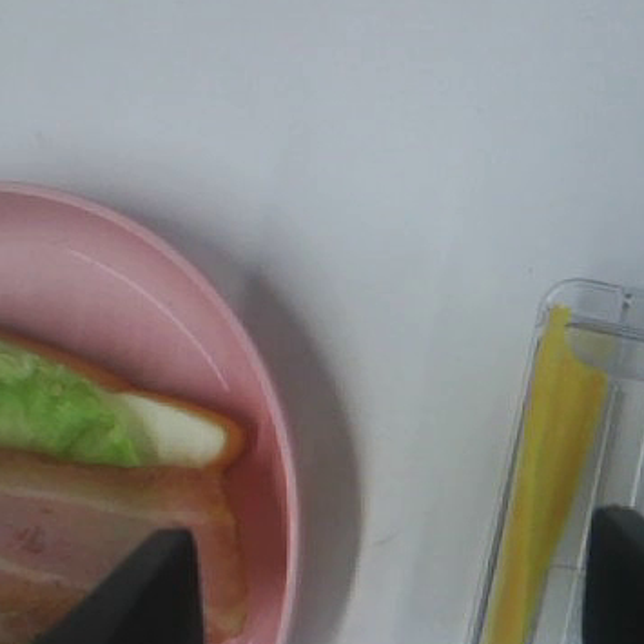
The pink plate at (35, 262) — how far ahead of the fingertips along the approach axis?
approx. 0.175 m

Could you work out how far sideways the hand needs to shift to line up with the pink plate?
left by 0.103 m

